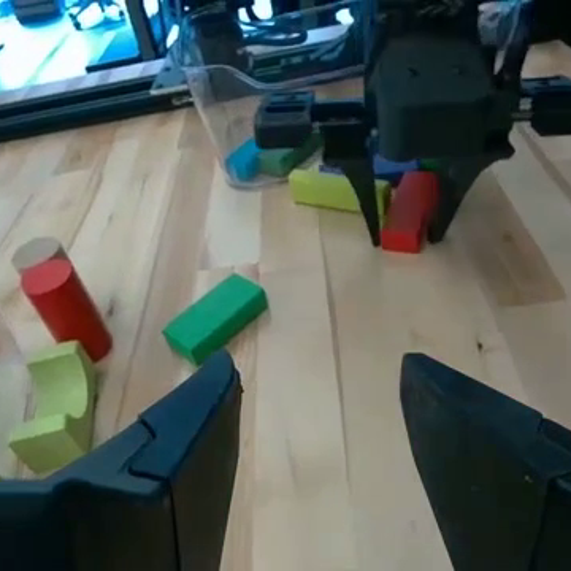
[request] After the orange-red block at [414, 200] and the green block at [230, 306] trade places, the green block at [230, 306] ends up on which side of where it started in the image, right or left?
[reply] right
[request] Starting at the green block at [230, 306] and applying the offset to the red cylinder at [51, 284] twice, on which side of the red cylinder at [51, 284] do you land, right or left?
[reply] left
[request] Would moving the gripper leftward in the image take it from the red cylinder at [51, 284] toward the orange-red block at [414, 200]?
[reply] no
